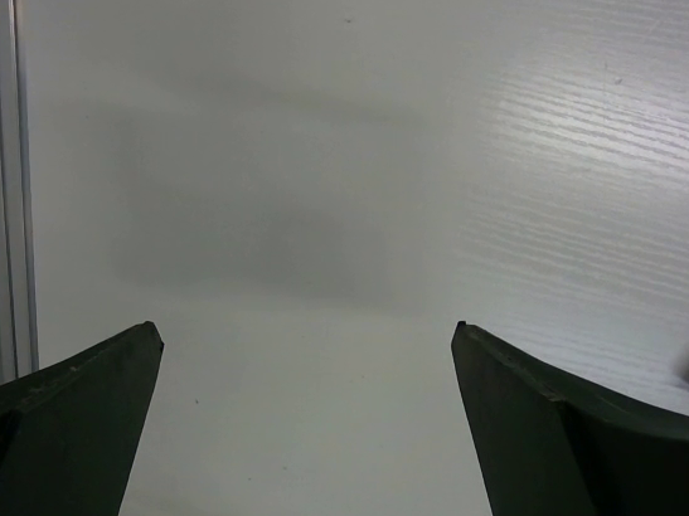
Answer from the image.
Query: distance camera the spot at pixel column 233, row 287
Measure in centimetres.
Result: 26.9cm
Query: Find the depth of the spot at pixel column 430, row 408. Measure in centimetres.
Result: 27.7cm
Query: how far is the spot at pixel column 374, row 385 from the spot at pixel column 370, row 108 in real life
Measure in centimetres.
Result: 14.9cm
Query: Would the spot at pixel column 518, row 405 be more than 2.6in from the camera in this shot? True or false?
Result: true
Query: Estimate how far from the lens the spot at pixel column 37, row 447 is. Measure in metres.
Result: 0.083m
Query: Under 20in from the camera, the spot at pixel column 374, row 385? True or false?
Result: true
